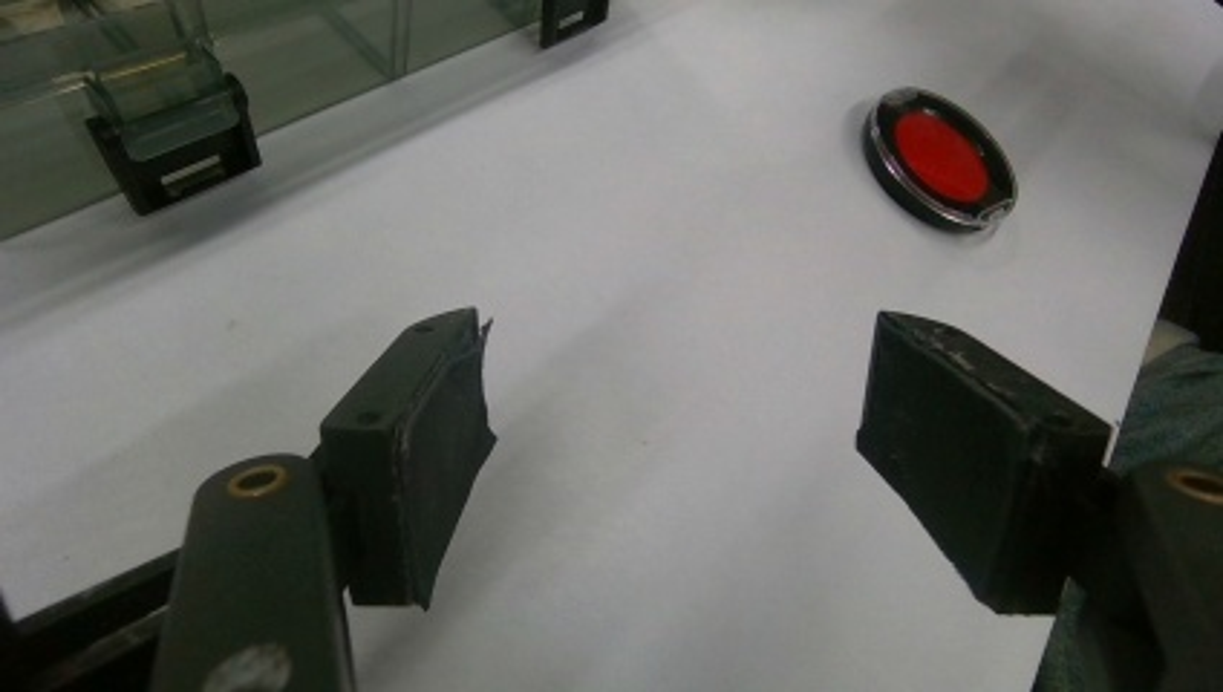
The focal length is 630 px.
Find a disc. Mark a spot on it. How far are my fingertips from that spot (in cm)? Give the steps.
Where the fingertips would meet: at (667, 357), depth ≈ 11.2 cm
Disc: at (941, 160), depth ≈ 22.6 cm
Forward = object depth - fingertip depth = 22.6 - 11.2 = 11.4 cm
Right of the fingertips ≈ 11.0 cm
Down from the fingertips ≈ -7.0 cm
Distance = √(forward² + right² + down²) = √(11.4² + 11.0² + (-7.0)²) = 17.3 cm
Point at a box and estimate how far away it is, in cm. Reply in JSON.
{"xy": [217, 70], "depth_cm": 11.6}
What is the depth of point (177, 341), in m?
0.124
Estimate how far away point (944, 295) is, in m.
0.206
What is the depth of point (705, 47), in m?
0.223
